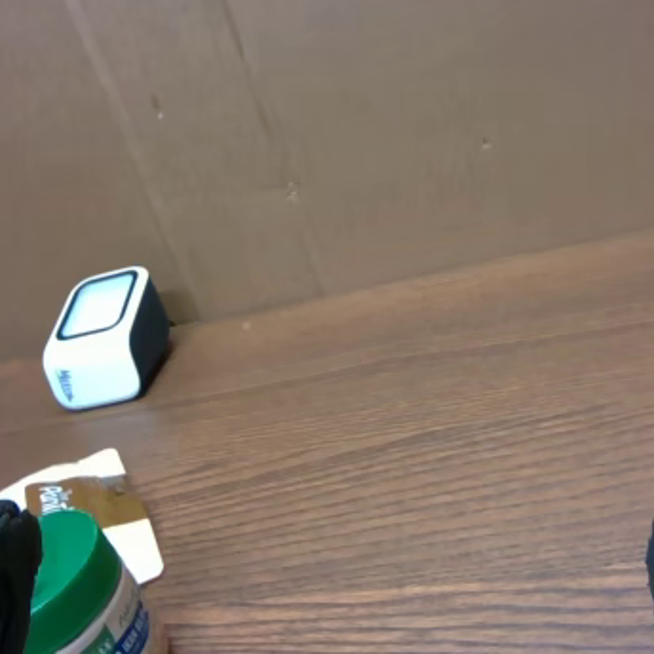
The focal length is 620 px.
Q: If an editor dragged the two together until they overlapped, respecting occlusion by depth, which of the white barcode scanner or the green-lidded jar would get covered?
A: the white barcode scanner
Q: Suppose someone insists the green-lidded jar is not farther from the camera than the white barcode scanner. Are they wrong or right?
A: right
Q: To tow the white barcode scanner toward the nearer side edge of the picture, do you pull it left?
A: yes
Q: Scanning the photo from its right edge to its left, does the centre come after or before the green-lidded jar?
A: before
